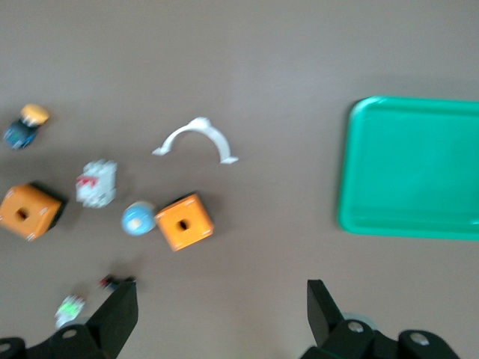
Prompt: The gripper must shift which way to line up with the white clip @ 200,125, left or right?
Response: That's left.

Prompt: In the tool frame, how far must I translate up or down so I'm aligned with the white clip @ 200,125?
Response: Shift 119 mm up.

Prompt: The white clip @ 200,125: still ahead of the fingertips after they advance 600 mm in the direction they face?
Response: no

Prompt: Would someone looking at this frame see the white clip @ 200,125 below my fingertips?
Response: No.

